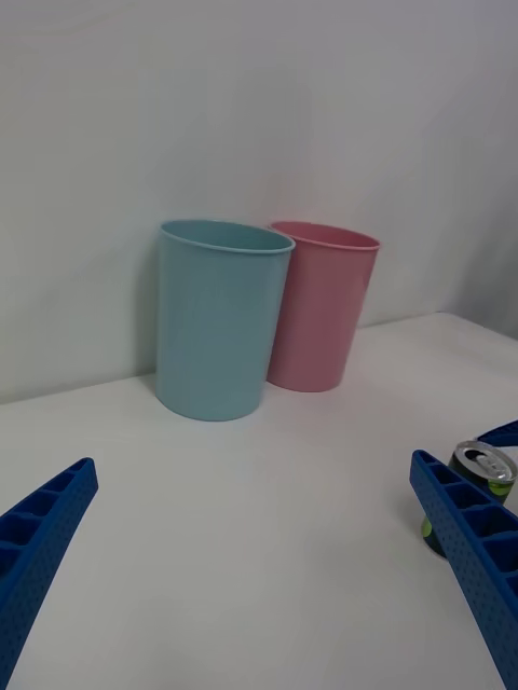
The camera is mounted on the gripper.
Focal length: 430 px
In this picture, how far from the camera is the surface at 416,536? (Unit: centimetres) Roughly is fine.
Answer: ~40 centimetres.
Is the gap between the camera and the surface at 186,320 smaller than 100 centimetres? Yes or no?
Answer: Yes.
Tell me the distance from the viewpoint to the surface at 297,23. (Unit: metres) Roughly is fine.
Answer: ~0.54 metres.
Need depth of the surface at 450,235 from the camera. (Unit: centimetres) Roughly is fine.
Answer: ~96 centimetres.
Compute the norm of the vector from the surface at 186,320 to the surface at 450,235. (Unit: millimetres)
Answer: ~746 millimetres.
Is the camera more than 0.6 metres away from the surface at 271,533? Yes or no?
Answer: No.
